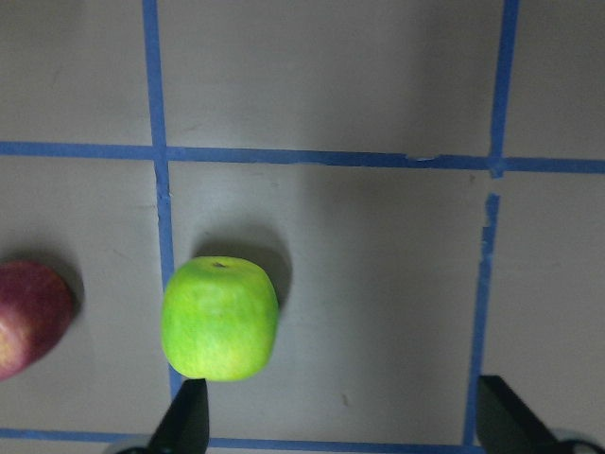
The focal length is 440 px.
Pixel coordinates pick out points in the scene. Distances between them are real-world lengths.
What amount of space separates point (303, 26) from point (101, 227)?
0.574 feet

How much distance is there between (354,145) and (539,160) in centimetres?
11.0

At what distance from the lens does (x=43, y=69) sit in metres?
0.26

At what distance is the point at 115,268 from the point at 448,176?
218mm

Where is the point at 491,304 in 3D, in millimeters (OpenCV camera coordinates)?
(121, 49, 284)

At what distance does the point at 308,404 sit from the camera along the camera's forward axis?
0.998 ft

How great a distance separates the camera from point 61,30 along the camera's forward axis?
25.3 centimetres

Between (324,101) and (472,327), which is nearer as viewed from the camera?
(324,101)

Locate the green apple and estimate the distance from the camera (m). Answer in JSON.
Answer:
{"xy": [220, 320], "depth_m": 0.260}

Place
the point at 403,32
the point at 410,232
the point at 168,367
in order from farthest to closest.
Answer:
the point at 168,367
the point at 410,232
the point at 403,32

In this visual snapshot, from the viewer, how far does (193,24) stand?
0.823 ft

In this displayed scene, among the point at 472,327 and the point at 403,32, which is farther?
the point at 472,327

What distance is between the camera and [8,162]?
274 millimetres

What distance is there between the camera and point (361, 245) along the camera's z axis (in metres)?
0.28

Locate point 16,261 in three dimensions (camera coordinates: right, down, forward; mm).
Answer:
(-190, 21, 288)

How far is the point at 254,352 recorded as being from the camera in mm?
274

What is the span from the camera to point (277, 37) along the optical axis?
0.819ft

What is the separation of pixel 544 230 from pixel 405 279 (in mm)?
90
